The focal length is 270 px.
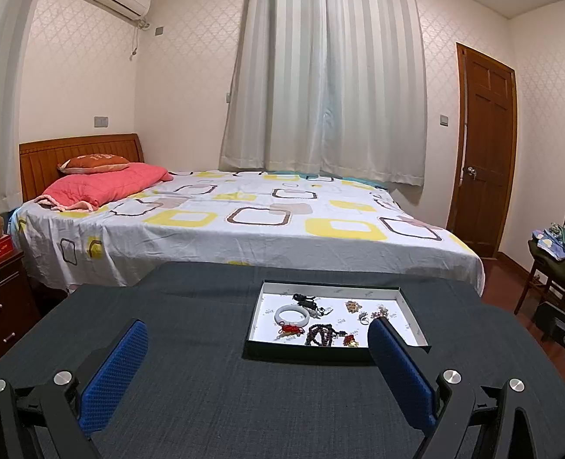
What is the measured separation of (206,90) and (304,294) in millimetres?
2037

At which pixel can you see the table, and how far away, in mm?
(215,400), 314 mm

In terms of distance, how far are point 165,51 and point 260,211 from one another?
1.99 m

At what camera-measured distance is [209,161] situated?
2.16 meters

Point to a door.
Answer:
(480, 148)

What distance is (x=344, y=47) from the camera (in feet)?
5.67

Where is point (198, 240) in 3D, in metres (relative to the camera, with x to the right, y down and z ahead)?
(-0.256, 0.033, 0.798)

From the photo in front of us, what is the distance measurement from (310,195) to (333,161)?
30.59 inches

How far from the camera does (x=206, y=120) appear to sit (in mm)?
2065

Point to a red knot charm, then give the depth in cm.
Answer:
(290, 328), 48.2 cm

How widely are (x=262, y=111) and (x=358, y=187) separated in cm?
93.8

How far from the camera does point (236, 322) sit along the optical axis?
0.49 metres

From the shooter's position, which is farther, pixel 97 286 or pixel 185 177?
pixel 185 177

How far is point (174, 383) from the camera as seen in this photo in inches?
13.03

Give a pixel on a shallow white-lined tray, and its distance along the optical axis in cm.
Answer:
(342, 319), 51.8 cm

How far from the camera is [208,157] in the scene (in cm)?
215.4

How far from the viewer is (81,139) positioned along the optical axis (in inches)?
54.41

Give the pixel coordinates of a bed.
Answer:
(259, 222)

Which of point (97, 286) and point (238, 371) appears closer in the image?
point (238, 371)

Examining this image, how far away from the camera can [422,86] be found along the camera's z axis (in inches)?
70.18

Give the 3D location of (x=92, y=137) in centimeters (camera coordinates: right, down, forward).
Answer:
(-135.0, -70.0, 150.8)

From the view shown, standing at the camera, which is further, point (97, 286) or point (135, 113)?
point (135, 113)
